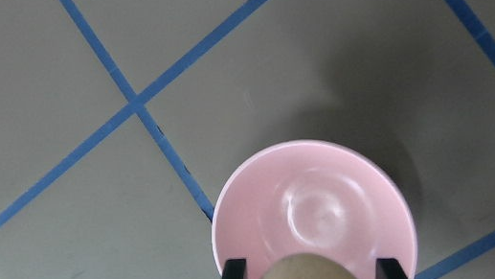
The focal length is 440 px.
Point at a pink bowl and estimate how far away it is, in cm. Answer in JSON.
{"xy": [306, 196], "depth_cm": 34.0}
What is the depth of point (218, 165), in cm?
36.3
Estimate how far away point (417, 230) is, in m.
0.329
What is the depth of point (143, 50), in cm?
37.1
